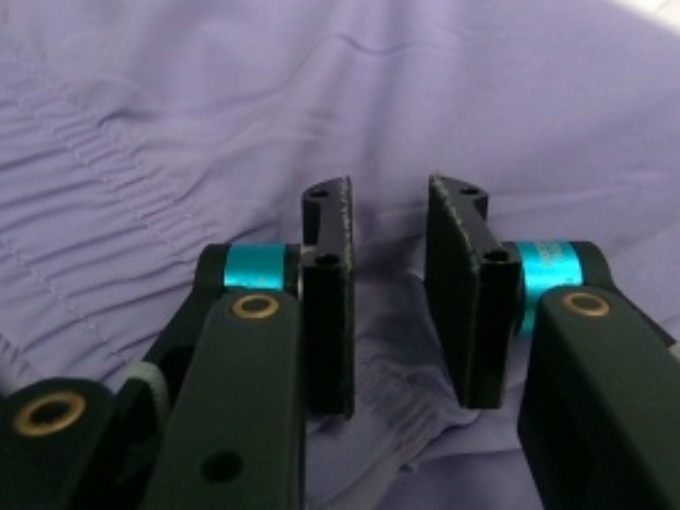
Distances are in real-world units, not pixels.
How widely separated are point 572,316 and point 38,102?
0.465 feet

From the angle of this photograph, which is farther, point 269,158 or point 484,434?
point 269,158

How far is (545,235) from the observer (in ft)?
0.390

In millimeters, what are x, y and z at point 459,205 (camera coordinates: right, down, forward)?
(21, -9, 94)

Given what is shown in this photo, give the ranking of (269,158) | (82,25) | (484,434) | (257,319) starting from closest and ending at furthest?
(257,319) → (484,434) → (269,158) → (82,25)

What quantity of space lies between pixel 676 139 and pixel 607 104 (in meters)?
0.017

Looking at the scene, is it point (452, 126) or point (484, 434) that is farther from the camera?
point (452, 126)

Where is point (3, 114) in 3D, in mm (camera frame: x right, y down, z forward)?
(-88, -37, 140)

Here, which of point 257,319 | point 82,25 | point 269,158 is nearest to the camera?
point 257,319

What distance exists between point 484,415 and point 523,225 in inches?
1.71

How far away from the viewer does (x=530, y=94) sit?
0.429ft

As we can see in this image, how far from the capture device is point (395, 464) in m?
0.101

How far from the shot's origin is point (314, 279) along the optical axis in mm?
84

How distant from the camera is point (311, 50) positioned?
141 mm

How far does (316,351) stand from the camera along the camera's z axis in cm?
8.7

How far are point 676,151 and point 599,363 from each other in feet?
0.273

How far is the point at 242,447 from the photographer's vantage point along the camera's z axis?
51mm

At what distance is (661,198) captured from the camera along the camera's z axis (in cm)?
11.7

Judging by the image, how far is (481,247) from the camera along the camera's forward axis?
0.081 m

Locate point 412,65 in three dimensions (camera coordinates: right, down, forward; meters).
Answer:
(0.019, -0.049, 0.137)

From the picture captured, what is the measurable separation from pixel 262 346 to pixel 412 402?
4.9 cm

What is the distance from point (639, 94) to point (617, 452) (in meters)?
0.104

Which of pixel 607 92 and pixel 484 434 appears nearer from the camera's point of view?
pixel 484 434
